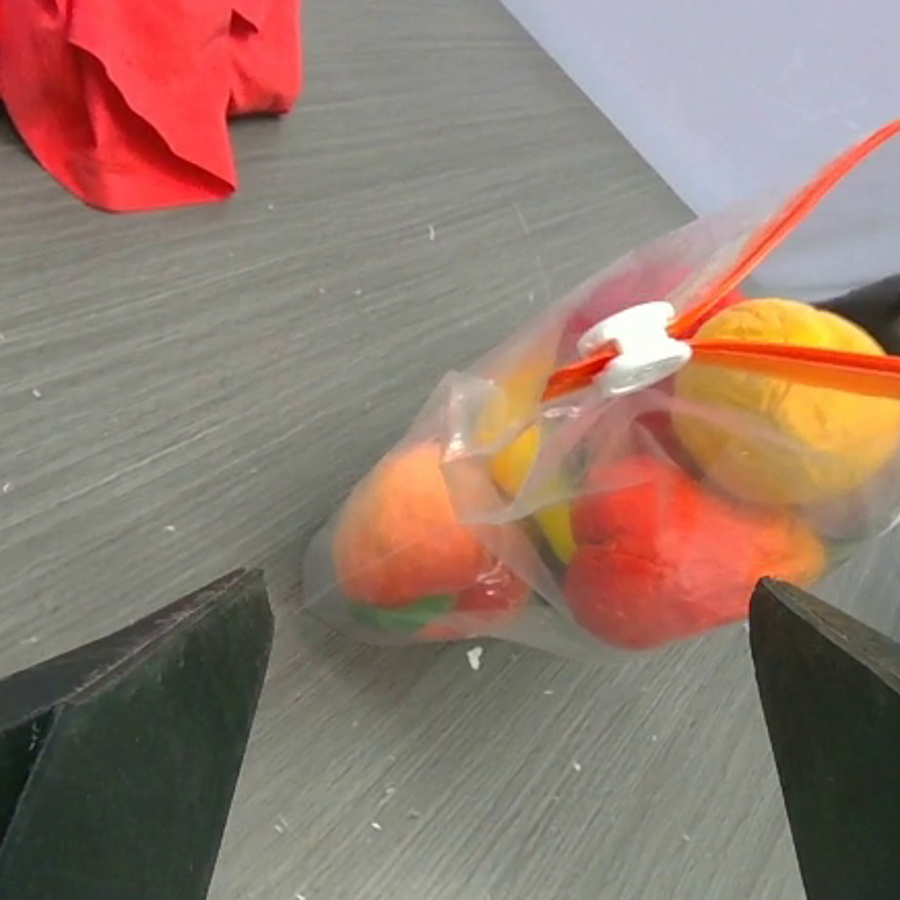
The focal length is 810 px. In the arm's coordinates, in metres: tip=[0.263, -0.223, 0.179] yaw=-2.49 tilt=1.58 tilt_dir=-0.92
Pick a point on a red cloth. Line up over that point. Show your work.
Red cloth: at (118, 91)
Where the gripper would land: (256, 836)
Gap right in the picture ≈ -0.135 m
Gap up in the picture ≈ 0.268 m
Picture right, in the arm's axes = (cos(yaw), sin(yaw)) = (cos(-2.49), sin(-2.49)) = (-0.795, -0.606)
Picture up, in the arm's axes = (-sin(yaw), cos(yaw)) = (0.606, -0.795)
Move = gap right * picture right + gap up * picture up = -0.135 * (-0.795, -0.606) + 0.268 * (0.606, -0.795) = (0.270, -0.131) m
Target = tip + move = (0.263, -0.223) + (0.270, -0.131) = (0.533, -0.354) m
Distance to move = sqrt(0.270^2 + (-0.131)^2) = 0.300 m
Lined up before moving (within 0.02 m)? 0.300 >= 0.02, so no
